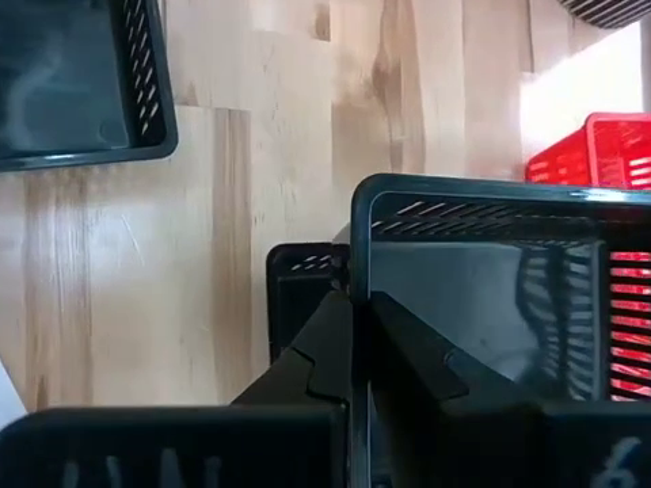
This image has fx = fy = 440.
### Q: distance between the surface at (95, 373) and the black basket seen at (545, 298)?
19 cm or so.

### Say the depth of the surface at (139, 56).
The depth is 20 cm.

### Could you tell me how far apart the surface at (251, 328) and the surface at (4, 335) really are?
Approximately 11 cm.

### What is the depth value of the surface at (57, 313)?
Roughly 19 cm from the viewpoint.

